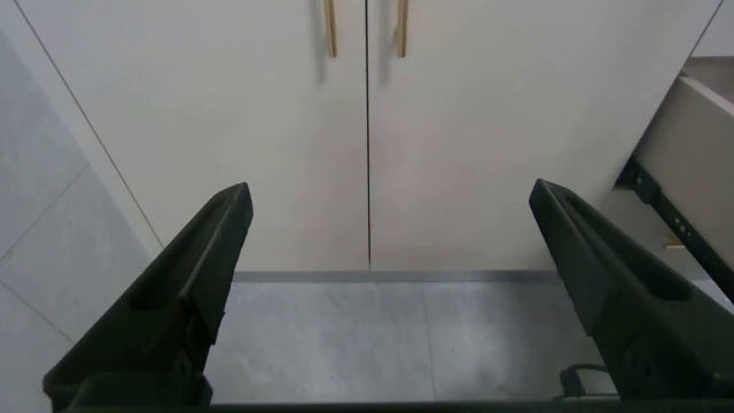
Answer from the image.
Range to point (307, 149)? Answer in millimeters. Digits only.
588
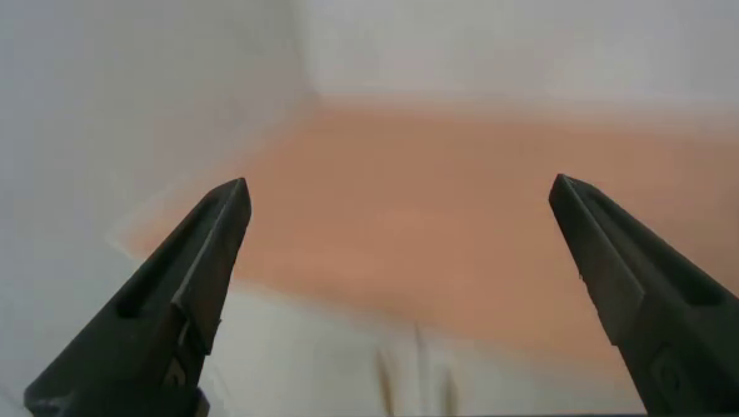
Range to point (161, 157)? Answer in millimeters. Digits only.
664
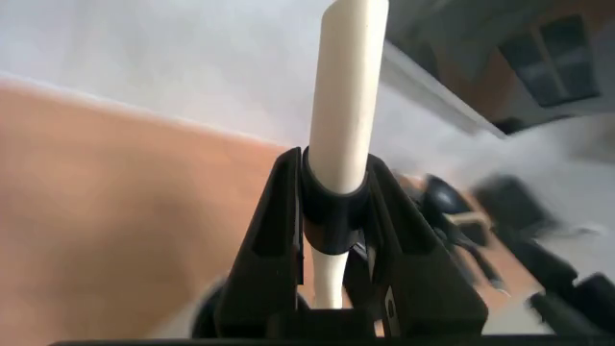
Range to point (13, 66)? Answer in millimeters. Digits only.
507
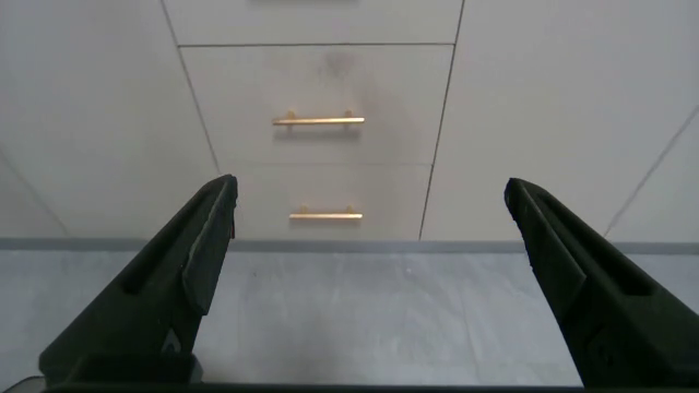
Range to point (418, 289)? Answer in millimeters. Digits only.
852
